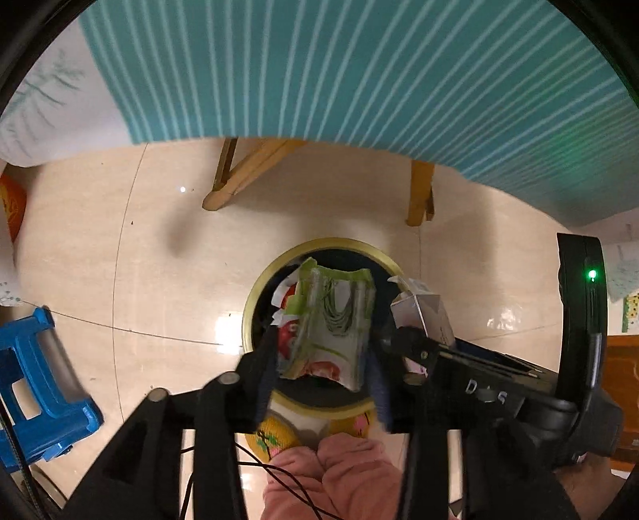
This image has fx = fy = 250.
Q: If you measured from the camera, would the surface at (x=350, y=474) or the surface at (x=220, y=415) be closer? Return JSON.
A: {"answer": "surface at (x=220, y=415)"}
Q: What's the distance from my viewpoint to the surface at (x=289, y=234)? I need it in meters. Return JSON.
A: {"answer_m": 0.546}
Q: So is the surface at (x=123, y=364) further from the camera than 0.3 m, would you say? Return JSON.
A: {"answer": true}
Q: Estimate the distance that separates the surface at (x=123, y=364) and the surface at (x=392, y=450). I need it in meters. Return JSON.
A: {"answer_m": 0.753}
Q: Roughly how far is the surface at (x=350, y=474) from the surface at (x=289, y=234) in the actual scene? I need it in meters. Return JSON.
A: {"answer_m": 0.530}
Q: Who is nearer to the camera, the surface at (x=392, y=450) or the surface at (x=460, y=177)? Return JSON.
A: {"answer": "surface at (x=392, y=450)"}
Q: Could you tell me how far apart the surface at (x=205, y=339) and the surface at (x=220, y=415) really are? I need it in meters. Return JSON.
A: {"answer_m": 0.491}
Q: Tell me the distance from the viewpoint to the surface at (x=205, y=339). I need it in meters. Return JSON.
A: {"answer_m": 0.484}
